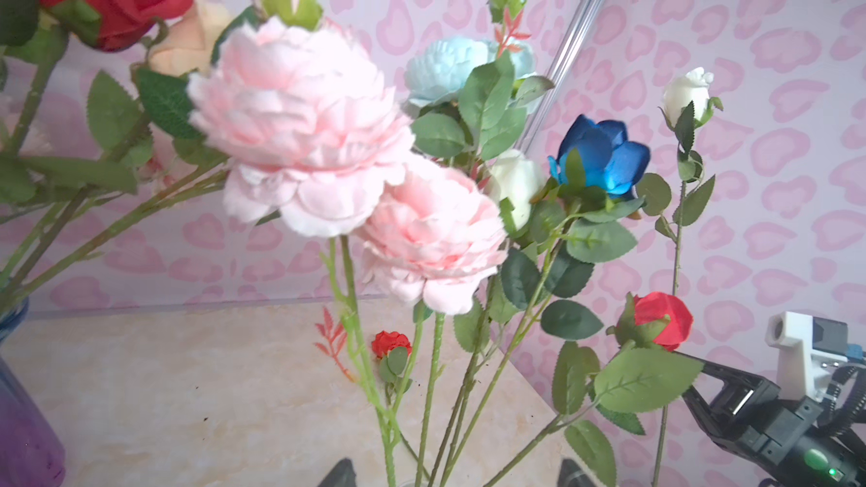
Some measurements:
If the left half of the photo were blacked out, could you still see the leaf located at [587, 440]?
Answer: yes
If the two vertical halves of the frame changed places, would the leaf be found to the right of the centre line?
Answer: no
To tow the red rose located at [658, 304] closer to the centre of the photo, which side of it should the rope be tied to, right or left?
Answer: left
